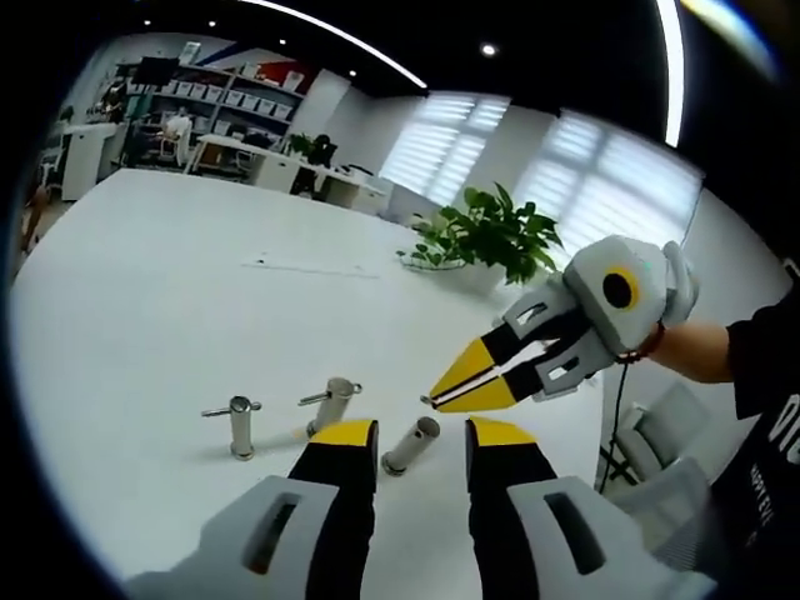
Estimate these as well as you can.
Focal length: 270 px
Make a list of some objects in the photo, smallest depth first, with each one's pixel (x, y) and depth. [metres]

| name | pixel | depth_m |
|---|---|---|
| silver metal cylinder | [339, 393] | 0.169 |
| silver metal cylinder | [425, 430] | 0.176 |
| green potted plant | [494, 239] | 0.763 |
| white desk | [345, 189] | 3.275 |
| white window blind | [433, 156] | 3.461 |
| white storage box | [280, 110] | 3.467 |

